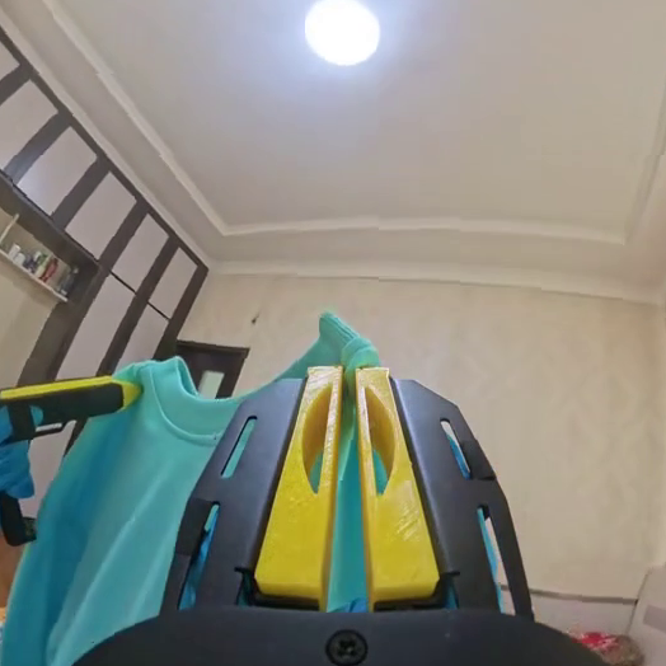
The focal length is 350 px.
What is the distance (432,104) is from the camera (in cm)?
187.9

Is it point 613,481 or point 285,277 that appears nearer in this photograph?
point 613,481

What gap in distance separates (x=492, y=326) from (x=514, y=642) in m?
2.995

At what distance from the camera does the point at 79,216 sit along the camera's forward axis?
2753 millimetres

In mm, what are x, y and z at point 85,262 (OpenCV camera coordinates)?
(-2367, -719, 2945)

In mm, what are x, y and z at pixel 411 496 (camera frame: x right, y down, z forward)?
(17, 35, 71)

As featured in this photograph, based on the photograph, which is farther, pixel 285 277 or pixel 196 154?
pixel 285 277

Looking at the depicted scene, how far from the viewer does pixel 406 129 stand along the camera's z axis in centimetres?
209.7

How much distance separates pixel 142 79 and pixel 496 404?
368.8 cm

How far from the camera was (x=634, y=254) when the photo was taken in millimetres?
2092

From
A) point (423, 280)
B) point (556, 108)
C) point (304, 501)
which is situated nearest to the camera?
point (304, 501)

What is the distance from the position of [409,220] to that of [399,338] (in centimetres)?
98.2

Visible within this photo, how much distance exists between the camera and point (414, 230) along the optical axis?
2793 millimetres

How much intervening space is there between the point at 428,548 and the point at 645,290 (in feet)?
11.299

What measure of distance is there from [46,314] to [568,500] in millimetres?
4808

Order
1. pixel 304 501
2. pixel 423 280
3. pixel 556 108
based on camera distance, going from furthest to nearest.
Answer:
1. pixel 423 280
2. pixel 556 108
3. pixel 304 501

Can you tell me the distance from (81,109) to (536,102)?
141.25 inches

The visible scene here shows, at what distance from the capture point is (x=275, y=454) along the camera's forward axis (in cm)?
8.0

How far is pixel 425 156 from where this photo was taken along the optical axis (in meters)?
2.245

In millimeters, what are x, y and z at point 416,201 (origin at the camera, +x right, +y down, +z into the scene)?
(632, -1020, 2624)

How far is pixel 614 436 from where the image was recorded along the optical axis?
2.015m

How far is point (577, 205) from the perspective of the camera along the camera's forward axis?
2.043 m

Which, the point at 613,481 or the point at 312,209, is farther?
the point at 312,209
